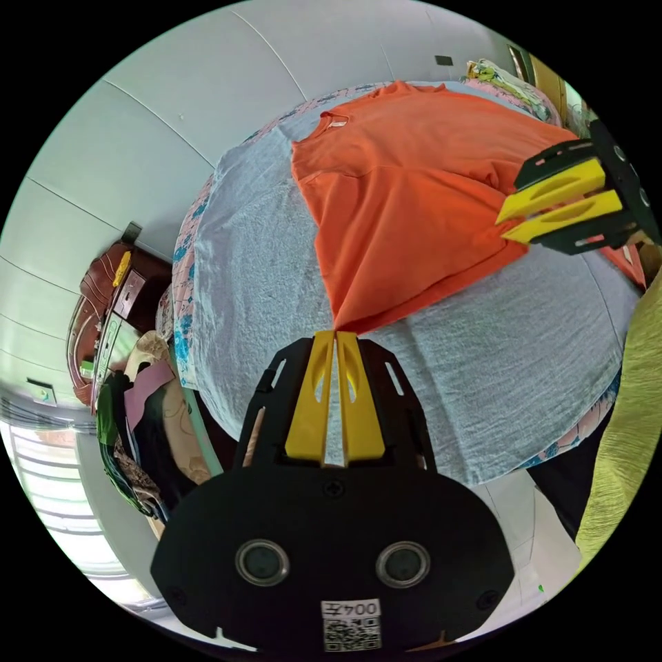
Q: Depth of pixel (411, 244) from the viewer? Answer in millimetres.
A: 227
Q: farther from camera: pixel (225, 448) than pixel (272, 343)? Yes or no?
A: yes
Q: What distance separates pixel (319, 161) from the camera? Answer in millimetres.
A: 323
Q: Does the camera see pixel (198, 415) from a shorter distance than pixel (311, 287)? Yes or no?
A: no
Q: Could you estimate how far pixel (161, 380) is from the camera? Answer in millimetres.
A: 949
